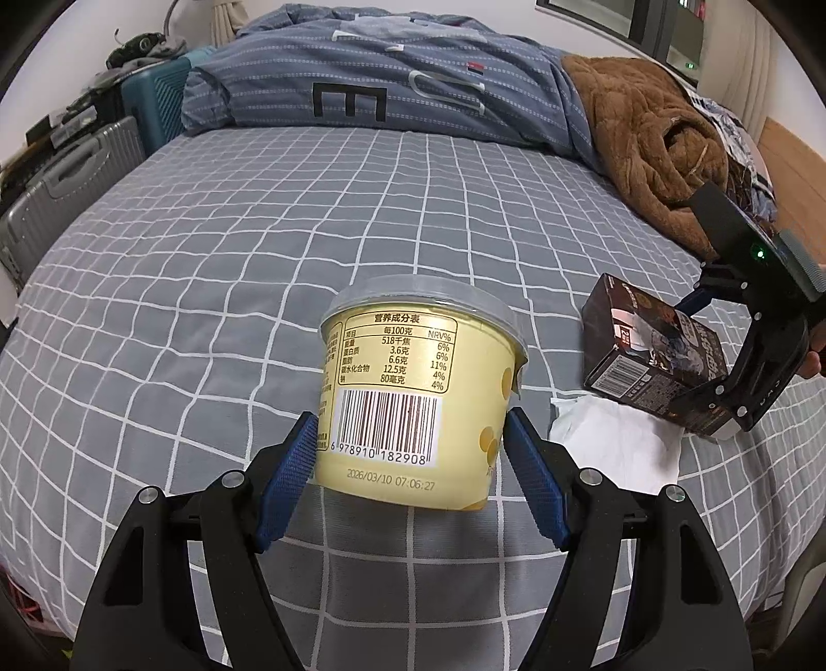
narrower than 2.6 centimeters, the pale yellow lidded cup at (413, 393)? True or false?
False
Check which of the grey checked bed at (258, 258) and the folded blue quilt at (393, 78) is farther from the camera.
folded blue quilt
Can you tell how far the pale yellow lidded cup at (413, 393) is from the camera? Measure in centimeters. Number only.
8.7
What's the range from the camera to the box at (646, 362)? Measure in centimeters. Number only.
16.7
